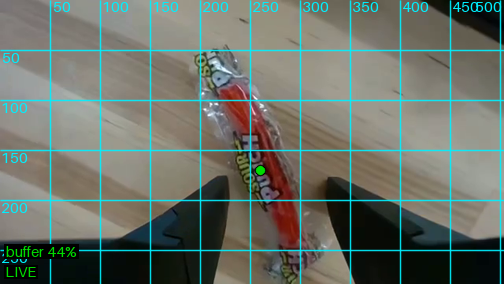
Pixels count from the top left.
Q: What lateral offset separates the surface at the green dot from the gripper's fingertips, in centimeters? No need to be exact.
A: Left 1 centimeter
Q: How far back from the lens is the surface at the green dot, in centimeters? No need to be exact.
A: 9 centimeters
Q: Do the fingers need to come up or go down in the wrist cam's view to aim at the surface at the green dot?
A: Up
